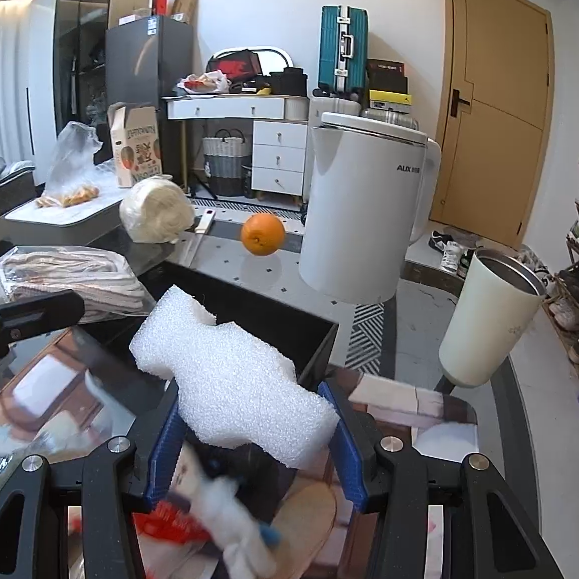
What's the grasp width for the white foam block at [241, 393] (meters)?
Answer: ~0.040 m.
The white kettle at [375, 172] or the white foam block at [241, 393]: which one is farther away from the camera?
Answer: The white kettle.
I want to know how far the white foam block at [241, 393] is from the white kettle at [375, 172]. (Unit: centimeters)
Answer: ~28.2 cm.
